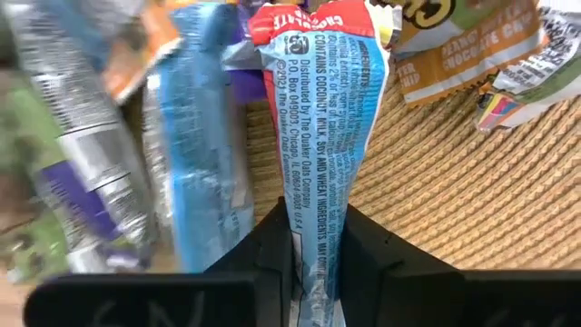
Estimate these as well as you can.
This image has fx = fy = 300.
The camera's distance to the blue-and-white bar @ <312, 259> comes out to 80 millimetres.
Measured from the camera, the spot at pixel <166, 99> is 91 millimetres away.
The distance from the spot at pixel <307, 94> to the blue-and-white bar @ <312, 259> is 43 millimetres.
Looking through the camera, the spot at pixel <566, 82> is about 73 millimetres away.
The distance of the spot at pixel <512, 65> from the spot at pixel <340, 123> is about 45 millimetres.
The spot at pixel <307, 94> appears at a camera distance of 66 millimetres.
The real-world distance between the spot at pixel <336, 126> and the spot at pixel <536, 183> is approximately 86 millimetres.
The distance separating the spot at pixel <566, 82> and the spot at pixel <166, 99> is roughly 108 millimetres.
